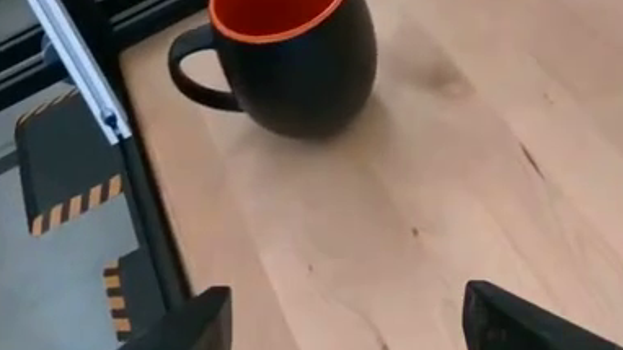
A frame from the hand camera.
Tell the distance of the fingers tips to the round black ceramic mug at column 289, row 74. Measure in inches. Roughly 8.6 in.
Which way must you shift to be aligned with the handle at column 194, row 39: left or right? Should be left.
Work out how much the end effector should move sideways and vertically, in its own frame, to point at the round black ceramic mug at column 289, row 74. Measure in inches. Shift 0.7 in to the left and 1.1 in up.
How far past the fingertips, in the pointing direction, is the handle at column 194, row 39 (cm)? 25.1 cm or so.
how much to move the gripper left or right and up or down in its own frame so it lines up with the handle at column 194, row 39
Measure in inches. Aligning the claw with the handle at column 194, row 39 in the end effector's frame takes 3.1 in to the left and 1.8 in up.
